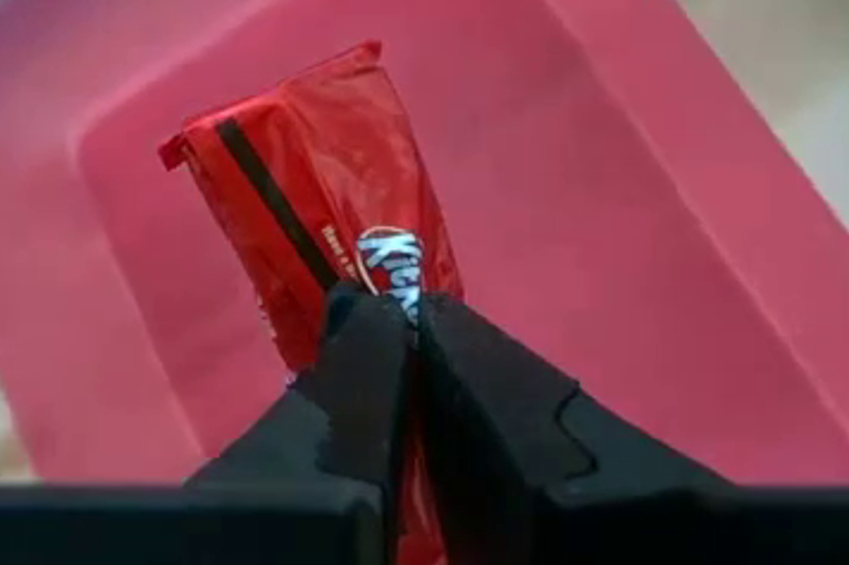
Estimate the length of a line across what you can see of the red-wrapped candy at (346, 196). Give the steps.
Actual size ≈ 3.0 cm
Endpoints: (236, 250), (421, 160)
Apparent size = sqrt((421 - 236)^2 + (250 - 160)^2) = 206 px
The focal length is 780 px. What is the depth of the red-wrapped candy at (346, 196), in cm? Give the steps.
Distance from the camera = focal length * actual size / apparent size = 780 * 3.0 / 206 = 11.4 cm
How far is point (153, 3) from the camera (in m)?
0.28
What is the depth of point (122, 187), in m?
0.27
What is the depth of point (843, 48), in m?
0.22
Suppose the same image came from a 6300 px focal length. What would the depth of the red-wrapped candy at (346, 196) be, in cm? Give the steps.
Distance from the camera = focal length * actual size / apparent size = 6300 * 3.0 / 206 = 91.7 cm
